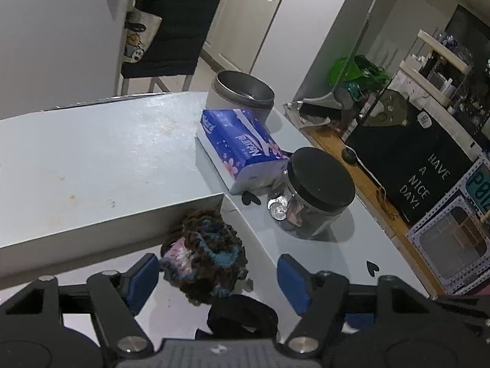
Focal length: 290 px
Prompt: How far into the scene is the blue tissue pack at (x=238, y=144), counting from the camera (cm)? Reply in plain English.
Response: Looking through the camera, the blue tissue pack at (x=238, y=144) is about 36.7 cm away.

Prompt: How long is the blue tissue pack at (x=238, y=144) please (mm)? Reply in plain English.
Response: In real life, the blue tissue pack at (x=238, y=144) is about 126 mm long.

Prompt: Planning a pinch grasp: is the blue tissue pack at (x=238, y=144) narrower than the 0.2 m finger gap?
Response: yep

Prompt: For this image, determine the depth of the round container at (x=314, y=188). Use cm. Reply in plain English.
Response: The distance from the camera to the round container at (x=314, y=188) is 32.7 cm.

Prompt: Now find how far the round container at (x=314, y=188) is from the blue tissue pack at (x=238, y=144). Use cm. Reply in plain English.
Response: The distance of the blue tissue pack at (x=238, y=144) from the round container at (x=314, y=188) is about 11.1 cm.

